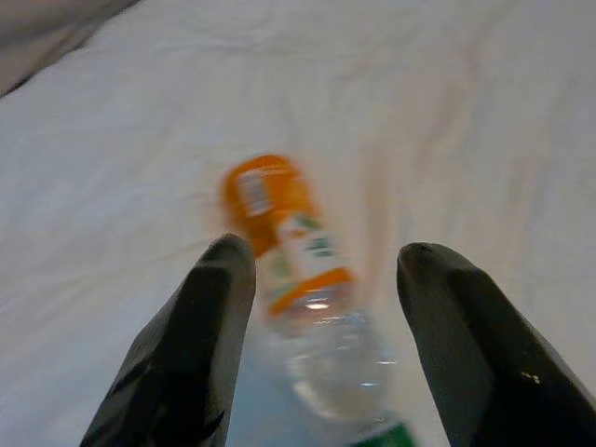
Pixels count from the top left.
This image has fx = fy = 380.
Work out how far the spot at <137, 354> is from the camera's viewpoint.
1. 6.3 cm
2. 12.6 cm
1
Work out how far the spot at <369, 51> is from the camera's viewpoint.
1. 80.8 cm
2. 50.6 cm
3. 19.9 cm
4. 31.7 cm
4
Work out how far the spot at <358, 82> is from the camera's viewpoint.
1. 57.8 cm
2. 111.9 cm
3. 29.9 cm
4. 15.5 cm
3
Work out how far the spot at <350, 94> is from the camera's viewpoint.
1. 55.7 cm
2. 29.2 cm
2
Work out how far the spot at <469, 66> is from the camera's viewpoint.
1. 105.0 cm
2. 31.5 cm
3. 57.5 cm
2
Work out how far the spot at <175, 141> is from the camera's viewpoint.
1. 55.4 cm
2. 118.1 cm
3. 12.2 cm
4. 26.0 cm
4
